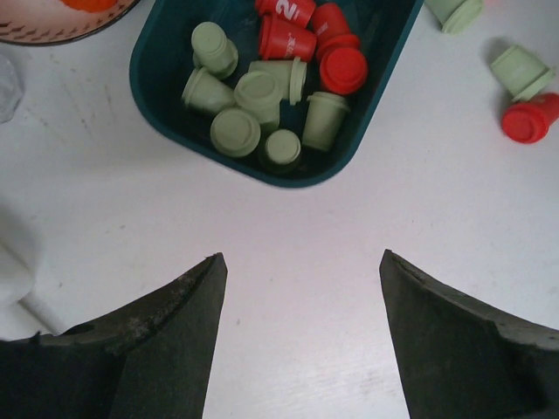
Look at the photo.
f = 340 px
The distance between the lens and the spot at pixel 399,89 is 299 millimeters.
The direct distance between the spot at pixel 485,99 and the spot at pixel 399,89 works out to 79 millimeters.
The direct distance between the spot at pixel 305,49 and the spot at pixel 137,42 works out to 123 millimeters.
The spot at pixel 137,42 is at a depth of 223 millimeters.
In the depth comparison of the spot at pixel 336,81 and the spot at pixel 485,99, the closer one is the spot at pixel 336,81.
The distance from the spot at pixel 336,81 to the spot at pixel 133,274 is 224 millimeters.
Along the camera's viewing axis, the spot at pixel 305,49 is 267 millimeters out.
